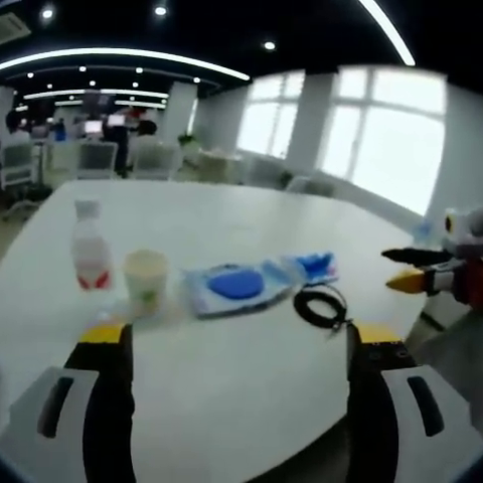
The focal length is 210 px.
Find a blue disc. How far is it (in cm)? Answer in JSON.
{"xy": [235, 285], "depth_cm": 39.0}
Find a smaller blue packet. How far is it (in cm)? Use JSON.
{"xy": [312, 266], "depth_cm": 49.2}
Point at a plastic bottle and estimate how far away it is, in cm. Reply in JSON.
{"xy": [91, 247], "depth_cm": 20.5}
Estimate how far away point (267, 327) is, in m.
0.321
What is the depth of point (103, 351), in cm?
6.8
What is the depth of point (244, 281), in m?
0.409
